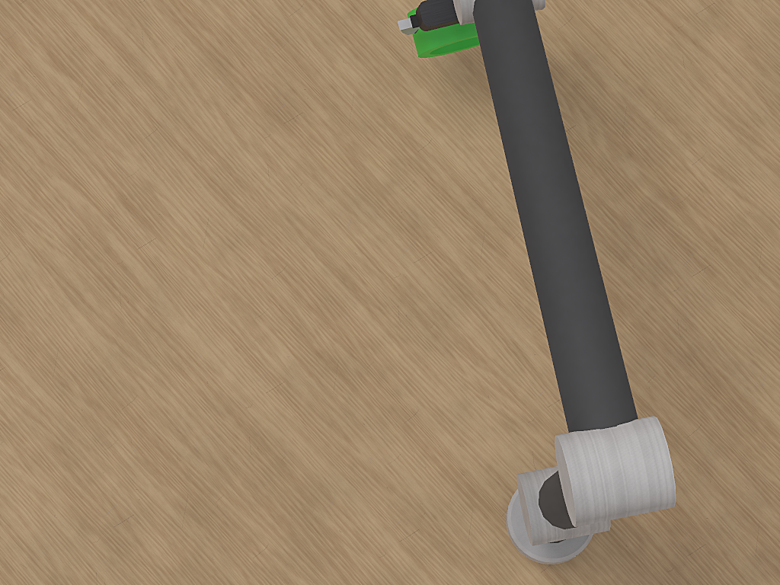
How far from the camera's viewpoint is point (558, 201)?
1682 millimetres

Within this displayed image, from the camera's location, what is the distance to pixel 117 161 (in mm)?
2284

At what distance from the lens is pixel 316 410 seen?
7.276 feet

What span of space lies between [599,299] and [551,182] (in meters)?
0.126

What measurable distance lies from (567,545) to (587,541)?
0.075 feet

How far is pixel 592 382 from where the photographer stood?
1.581 m

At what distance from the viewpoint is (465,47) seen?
7.077ft

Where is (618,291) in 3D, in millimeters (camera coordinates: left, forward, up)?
(-267, 2246, 1)

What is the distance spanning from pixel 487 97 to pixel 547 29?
0.370 ft

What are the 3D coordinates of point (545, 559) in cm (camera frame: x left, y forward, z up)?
(-17.3, 214.6, -29.8)

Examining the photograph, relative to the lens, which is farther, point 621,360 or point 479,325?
point 479,325

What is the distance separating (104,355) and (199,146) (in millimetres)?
273

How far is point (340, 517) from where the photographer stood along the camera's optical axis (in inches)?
86.24

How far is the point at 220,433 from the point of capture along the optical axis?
7.259 feet

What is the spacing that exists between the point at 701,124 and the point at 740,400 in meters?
0.334

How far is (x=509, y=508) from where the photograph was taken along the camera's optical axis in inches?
85.03

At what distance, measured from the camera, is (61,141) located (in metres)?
2.290

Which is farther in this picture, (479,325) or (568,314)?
(479,325)

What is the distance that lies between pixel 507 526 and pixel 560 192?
23.34 inches

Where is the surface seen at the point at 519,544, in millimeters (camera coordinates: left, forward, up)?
(-144, 2150, -282)
